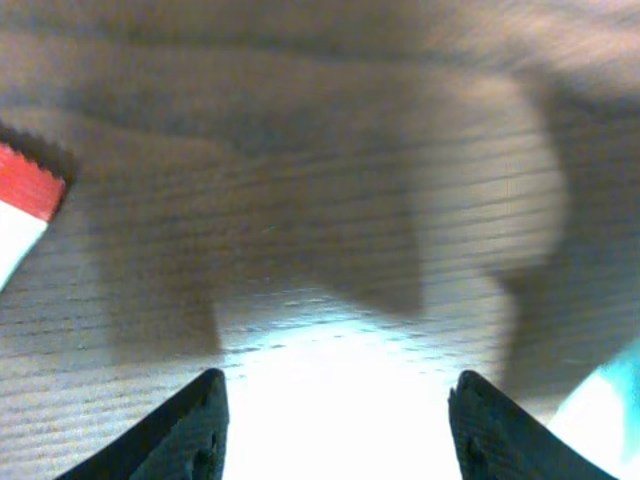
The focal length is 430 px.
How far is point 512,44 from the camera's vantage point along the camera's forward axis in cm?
10.1

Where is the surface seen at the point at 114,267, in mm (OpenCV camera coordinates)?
(-47, 6, 100)

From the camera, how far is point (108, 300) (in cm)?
10.2

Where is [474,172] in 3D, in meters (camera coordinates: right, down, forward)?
(0.038, -0.017, 0.106)

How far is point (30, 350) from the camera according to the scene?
0.102 metres

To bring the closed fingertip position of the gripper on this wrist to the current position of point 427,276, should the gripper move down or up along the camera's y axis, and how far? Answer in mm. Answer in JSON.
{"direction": "up", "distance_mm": 24}

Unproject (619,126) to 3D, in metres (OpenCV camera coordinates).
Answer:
(0.078, -0.030, 0.109)

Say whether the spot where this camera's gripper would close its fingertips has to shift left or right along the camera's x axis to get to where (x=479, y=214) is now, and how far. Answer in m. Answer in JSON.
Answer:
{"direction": "right", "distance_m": 0.038}

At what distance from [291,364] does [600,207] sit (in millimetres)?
92

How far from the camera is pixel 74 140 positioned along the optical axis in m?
0.093

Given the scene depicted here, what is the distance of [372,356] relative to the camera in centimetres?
11.3

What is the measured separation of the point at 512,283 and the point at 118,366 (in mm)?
102

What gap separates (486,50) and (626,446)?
122 millimetres

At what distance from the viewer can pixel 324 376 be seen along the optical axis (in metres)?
0.113

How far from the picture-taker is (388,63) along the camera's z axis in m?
0.098

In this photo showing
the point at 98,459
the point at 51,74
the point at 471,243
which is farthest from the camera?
the point at 471,243

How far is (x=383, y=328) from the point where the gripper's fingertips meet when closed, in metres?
0.024

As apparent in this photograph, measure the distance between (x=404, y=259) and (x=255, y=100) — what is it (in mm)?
52

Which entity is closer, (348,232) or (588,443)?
(348,232)

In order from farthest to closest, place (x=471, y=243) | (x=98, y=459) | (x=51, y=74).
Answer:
(x=471, y=243)
(x=51, y=74)
(x=98, y=459)

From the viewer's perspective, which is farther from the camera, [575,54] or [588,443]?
[588,443]

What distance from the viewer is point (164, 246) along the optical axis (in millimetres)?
101

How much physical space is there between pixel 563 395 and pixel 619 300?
32 mm

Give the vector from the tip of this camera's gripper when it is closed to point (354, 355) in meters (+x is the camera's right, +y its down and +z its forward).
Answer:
(0.006, -0.004, 0.017)

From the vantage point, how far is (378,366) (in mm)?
114

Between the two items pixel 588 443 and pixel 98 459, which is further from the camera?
pixel 588 443

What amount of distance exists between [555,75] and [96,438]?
0.474 feet
